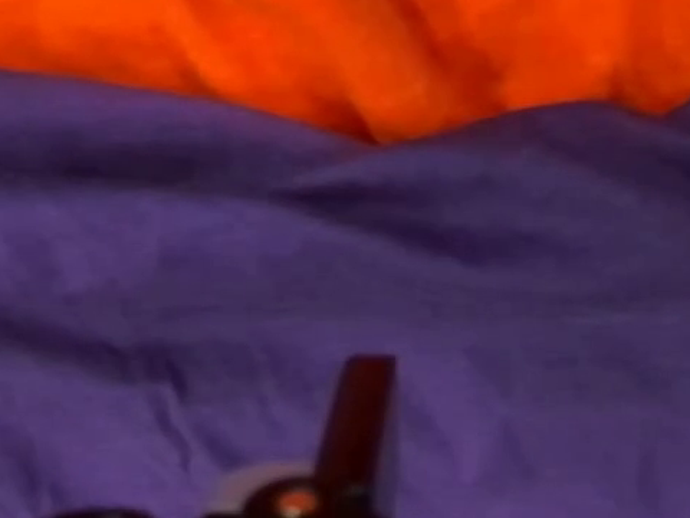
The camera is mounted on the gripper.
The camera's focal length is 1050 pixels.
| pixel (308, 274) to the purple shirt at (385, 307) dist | 19 millimetres |
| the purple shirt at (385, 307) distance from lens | 241 millimetres |
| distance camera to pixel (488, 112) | 233 millimetres |
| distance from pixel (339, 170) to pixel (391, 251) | 21 millimetres |
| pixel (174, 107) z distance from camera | 242 millimetres |
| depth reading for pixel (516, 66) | 227 millimetres |
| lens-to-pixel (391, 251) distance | 233 millimetres |
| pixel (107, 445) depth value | 277 millimetres |
